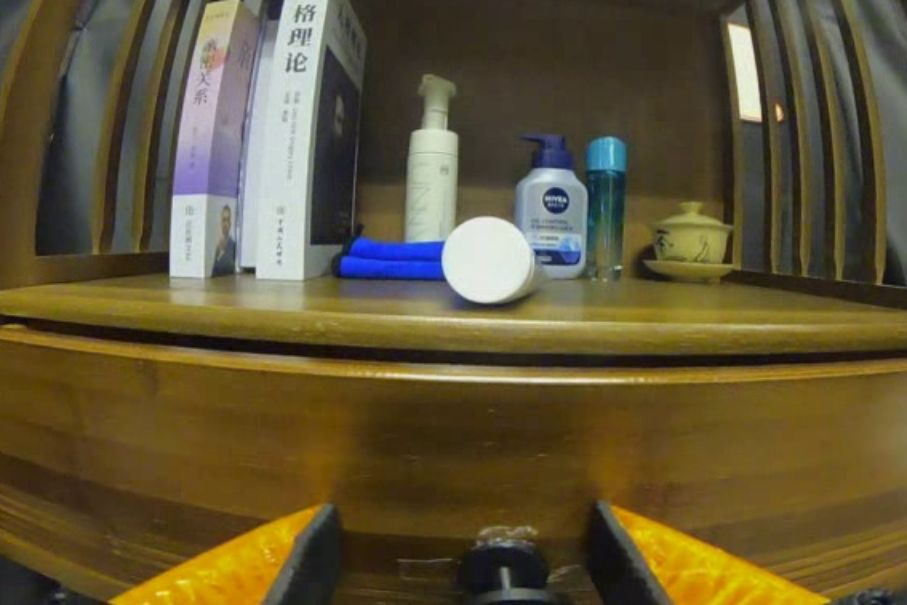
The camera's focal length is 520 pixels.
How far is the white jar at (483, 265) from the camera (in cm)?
21.6
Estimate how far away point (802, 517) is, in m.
0.15
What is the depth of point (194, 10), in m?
0.34
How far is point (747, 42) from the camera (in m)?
0.46
